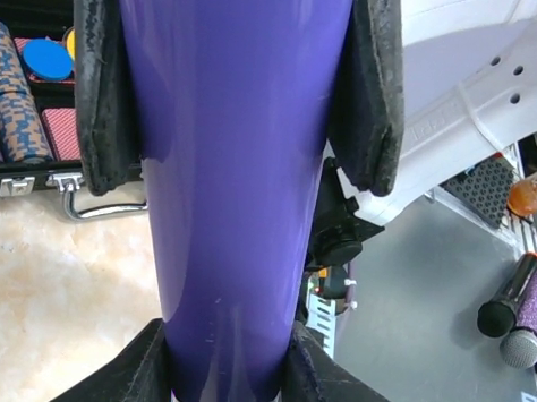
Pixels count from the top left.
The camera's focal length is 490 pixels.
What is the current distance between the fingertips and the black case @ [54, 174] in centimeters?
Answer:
34.4 cm
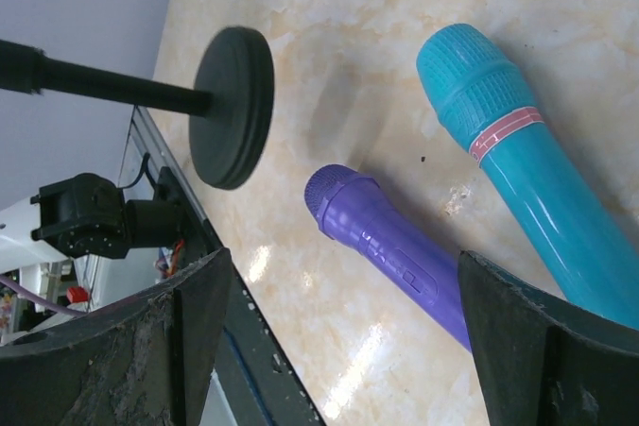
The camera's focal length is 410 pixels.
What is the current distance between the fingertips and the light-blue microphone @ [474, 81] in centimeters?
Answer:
10.6 cm
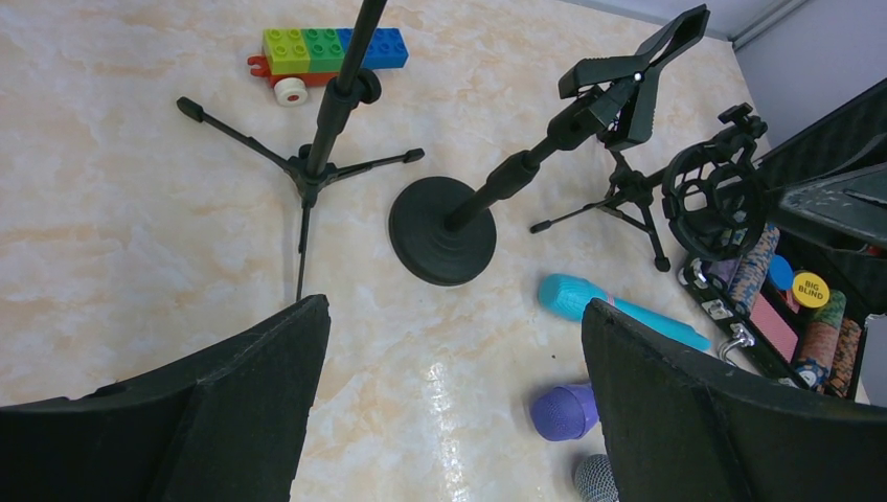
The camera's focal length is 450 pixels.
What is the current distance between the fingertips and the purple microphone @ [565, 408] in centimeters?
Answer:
29.4 cm
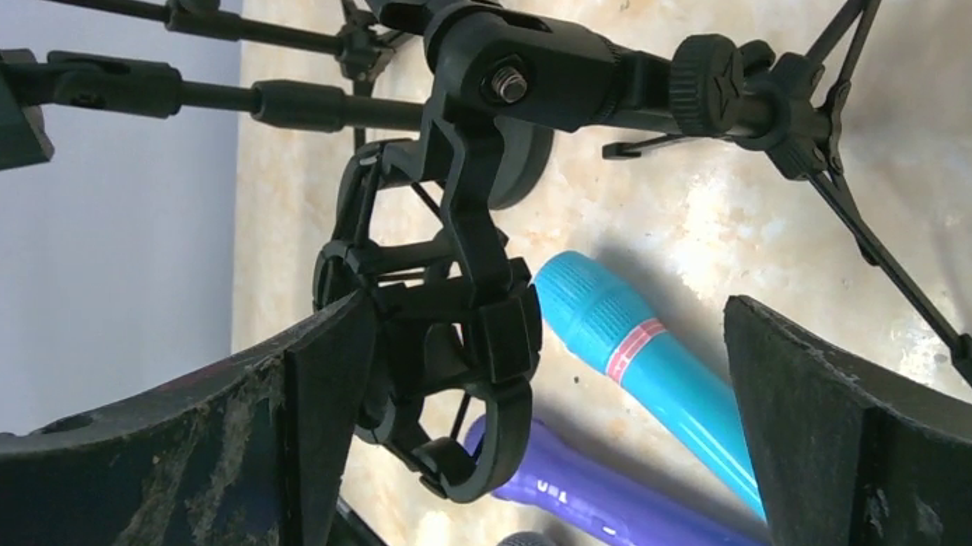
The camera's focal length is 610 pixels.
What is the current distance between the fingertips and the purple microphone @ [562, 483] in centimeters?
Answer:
20.8 cm
